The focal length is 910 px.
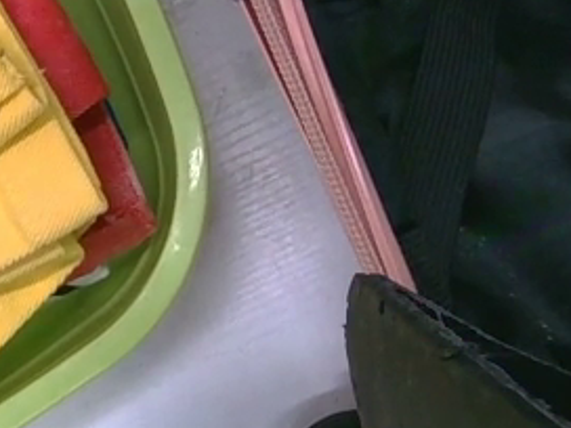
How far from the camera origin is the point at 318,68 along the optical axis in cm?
20.7

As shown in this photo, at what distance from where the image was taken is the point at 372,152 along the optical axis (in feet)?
0.919

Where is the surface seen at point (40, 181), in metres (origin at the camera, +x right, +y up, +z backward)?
(-0.065, 0.009, -0.233)

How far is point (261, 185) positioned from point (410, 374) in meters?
0.200

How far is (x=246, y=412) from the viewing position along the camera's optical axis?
1.033 ft

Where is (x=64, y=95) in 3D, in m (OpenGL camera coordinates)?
(-0.064, 0.034, -0.257)

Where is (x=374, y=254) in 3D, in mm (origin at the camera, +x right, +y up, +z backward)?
(18, -9, -204)

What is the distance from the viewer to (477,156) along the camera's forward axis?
0.958ft

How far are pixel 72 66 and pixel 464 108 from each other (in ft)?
0.393

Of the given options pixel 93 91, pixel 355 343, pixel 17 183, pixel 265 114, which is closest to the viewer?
pixel 355 343

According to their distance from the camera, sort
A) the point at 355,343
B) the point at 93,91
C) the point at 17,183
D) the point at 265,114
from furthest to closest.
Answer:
the point at 265,114
the point at 93,91
the point at 17,183
the point at 355,343

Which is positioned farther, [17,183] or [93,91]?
[93,91]

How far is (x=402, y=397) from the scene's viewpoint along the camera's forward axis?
0.415 ft

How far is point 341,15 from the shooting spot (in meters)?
0.306

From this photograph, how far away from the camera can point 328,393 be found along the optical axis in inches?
12.41

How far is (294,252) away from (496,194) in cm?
6.8

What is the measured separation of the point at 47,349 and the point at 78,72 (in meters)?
0.093

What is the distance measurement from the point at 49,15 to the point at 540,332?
176 millimetres

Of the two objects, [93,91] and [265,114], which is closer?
[93,91]

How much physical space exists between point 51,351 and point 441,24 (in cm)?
16.1

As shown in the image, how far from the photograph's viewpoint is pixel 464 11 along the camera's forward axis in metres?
0.303

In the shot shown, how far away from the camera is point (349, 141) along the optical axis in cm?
20.6
